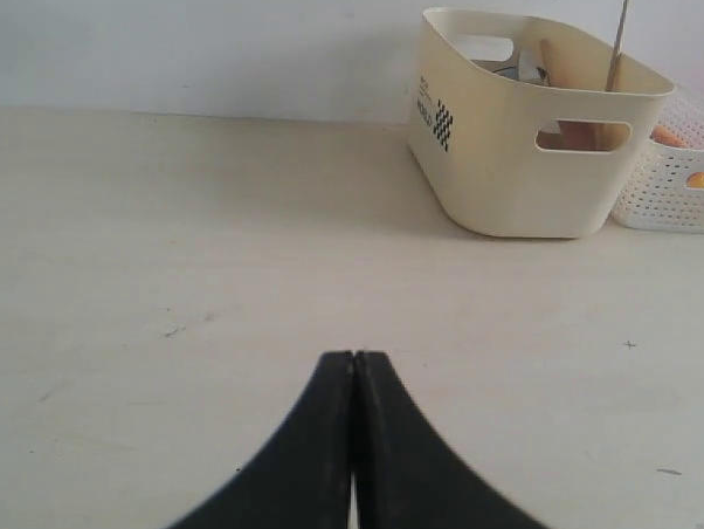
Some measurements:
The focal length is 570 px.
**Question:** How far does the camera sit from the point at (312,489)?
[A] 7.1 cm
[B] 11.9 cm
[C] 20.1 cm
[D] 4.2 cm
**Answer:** A

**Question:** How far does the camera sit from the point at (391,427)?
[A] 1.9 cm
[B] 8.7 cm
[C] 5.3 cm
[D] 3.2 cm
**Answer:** B

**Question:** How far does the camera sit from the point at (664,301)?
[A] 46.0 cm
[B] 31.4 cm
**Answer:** A

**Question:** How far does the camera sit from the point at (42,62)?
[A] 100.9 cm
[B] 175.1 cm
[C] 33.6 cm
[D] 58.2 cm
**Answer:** D

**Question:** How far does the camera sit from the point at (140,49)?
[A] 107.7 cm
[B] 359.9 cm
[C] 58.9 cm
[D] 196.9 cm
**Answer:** C

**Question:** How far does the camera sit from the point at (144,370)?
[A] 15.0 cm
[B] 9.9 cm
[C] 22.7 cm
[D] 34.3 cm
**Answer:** D

